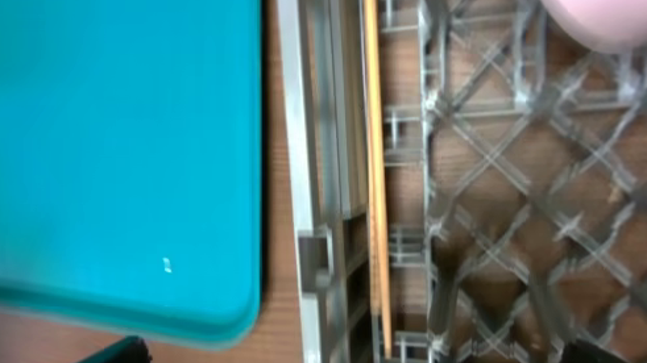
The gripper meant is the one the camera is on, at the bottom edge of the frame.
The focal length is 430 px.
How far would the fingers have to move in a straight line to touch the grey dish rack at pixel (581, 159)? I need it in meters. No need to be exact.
0.21m
